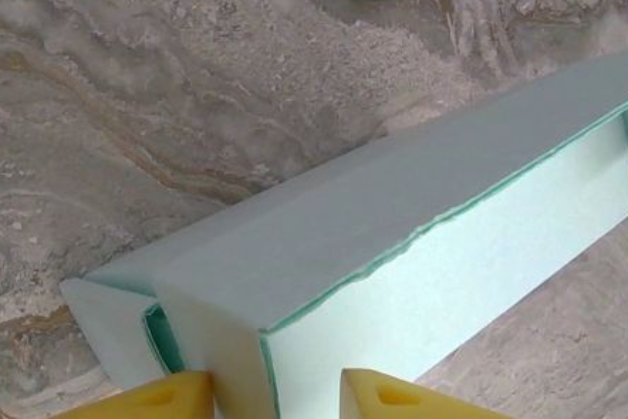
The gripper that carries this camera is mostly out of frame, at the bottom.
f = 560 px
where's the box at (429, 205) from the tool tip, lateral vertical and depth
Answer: 3.0 cm to the right; 2.3 cm up; 2.7 cm forward
